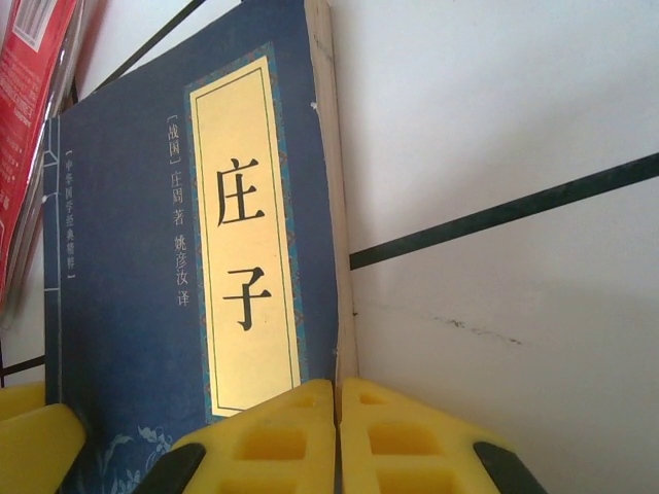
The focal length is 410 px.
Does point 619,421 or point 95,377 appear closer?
point 619,421

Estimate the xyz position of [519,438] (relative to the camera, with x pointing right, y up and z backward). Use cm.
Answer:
(3.8, -3.7, -8.0)

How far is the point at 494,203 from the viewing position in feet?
0.276

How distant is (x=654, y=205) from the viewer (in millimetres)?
70

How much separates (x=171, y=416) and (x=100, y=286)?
52mm

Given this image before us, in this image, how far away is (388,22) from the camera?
9.8 cm

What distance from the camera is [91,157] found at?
144mm

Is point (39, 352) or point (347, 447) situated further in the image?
point (39, 352)

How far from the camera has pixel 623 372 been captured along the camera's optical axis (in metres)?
0.072

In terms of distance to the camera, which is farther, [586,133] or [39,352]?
[39,352]

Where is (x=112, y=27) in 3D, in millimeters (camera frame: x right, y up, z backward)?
(-87, 90, -161)

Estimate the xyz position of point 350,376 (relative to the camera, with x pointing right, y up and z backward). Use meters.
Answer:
(0.005, -0.029, -0.095)

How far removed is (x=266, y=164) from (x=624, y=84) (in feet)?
0.247

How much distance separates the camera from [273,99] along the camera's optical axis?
0.331 feet

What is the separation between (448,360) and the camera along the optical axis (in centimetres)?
8.8

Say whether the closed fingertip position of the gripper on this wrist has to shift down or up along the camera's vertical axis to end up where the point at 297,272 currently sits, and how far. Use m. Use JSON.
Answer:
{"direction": "up", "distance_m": 0.029}

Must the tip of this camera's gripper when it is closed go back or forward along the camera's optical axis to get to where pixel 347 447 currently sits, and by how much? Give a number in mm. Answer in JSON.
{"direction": "back", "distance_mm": 31}

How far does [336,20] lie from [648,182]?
8.1cm

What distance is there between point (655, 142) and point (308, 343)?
0.078 metres

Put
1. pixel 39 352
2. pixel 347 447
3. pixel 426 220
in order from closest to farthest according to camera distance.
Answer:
pixel 347 447
pixel 426 220
pixel 39 352

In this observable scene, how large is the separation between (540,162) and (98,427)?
15.4cm

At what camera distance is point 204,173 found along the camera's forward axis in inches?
4.44

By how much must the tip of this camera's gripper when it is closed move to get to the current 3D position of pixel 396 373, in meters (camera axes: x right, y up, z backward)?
(0.014, 0.006, -0.001)

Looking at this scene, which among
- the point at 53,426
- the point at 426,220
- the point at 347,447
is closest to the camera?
the point at 347,447

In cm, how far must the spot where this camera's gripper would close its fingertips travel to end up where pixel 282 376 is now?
1.5

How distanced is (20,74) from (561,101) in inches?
8.62

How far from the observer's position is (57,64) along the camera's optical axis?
0.549 ft
